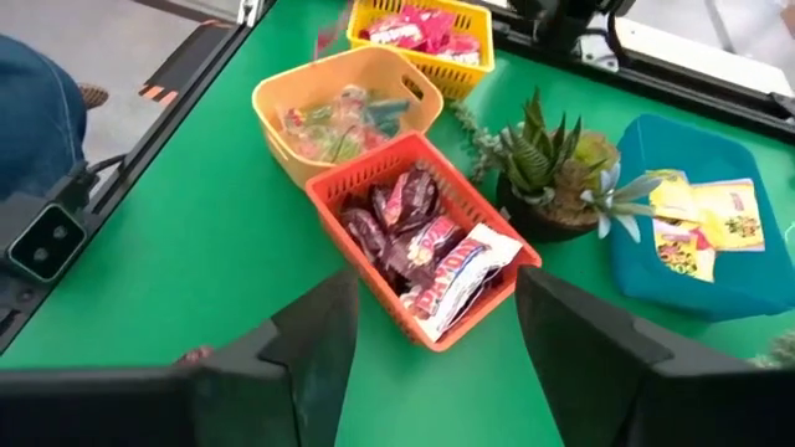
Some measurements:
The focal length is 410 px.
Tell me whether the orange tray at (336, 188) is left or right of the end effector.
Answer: left
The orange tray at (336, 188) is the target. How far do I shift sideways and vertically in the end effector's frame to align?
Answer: 5.9cm to the left and 3.2cm down
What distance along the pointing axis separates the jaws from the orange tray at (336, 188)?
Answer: approximately 21.2cm
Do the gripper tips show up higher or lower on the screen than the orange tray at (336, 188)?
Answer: lower
